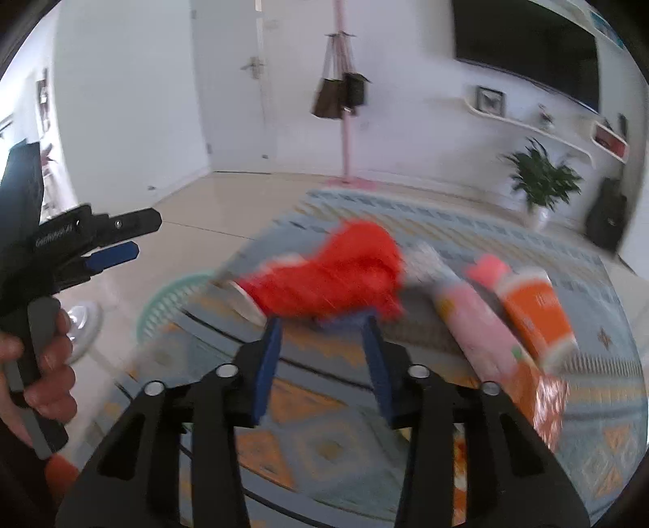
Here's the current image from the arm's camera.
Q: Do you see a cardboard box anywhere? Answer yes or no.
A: no
